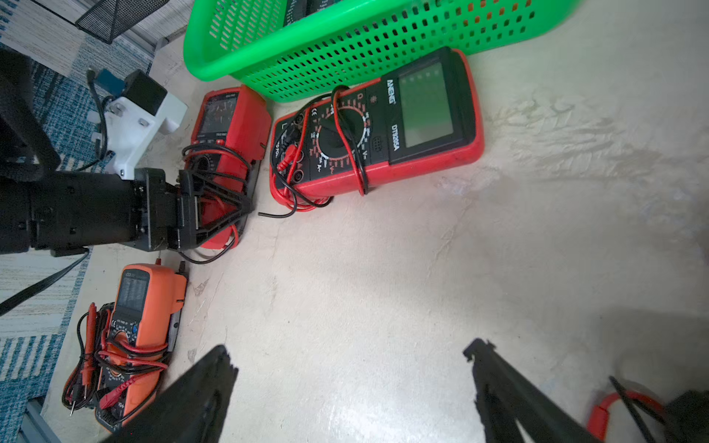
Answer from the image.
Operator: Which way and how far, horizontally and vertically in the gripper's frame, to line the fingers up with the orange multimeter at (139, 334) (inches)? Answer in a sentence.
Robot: It's 9.3 in left and 5.6 in down in the gripper's frame.
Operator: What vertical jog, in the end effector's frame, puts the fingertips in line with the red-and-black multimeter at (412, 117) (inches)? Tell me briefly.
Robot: Shift 2.7 in up.
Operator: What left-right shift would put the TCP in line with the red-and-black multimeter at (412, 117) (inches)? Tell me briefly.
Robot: It comes to 1.8 in right.
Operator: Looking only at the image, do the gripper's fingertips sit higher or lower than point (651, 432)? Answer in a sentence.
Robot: In the image, the gripper's fingertips appear higher than point (651, 432).
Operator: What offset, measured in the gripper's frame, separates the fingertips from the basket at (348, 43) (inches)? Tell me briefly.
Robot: Should be 0.1 in left, 4.6 in up and 6.8 in forward.
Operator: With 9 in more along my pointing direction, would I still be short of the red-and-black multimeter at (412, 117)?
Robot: No
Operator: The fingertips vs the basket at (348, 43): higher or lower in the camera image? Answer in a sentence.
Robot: In the camera image, the fingertips appear lower than the basket at (348, 43).
